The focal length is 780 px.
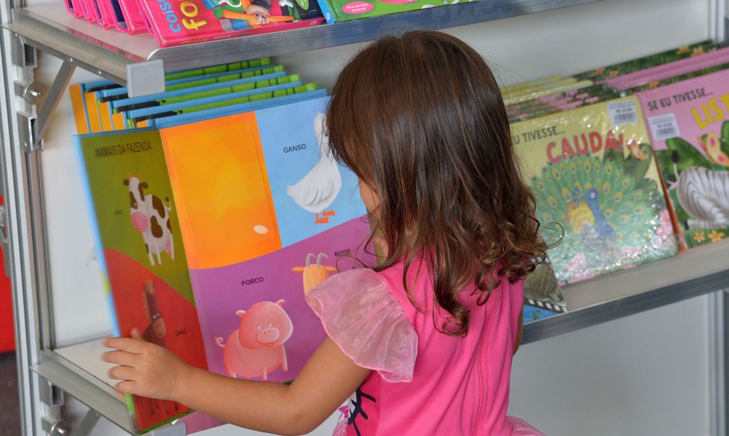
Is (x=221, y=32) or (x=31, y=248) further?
(x=31, y=248)

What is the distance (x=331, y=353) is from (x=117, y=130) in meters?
0.43

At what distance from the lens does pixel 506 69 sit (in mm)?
1639

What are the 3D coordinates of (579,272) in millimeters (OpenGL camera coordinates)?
(408, -103, -1491)

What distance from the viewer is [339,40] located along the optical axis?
1.07m

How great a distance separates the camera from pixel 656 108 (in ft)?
5.29

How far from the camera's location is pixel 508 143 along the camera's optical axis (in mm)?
1023

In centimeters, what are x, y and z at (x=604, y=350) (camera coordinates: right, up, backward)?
(57, -32, -188)

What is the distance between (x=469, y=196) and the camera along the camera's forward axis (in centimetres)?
99

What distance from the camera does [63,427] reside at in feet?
4.24

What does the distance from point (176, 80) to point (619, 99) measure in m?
0.88

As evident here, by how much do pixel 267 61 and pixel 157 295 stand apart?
1.58ft

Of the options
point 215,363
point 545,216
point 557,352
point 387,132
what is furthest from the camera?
point 557,352

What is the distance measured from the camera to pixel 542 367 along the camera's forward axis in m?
1.82

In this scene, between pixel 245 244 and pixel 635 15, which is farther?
pixel 635 15

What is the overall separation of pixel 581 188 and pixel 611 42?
403 mm

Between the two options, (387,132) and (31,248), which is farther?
(31,248)

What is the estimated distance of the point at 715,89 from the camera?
1.65 m

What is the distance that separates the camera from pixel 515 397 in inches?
71.3

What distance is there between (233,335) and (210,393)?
0.21 metres

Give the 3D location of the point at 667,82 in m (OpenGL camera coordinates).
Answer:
(0.63, 0.28, -1.64)

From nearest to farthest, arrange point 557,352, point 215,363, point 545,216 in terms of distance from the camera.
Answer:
point 215,363 < point 545,216 < point 557,352

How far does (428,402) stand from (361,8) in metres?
0.56
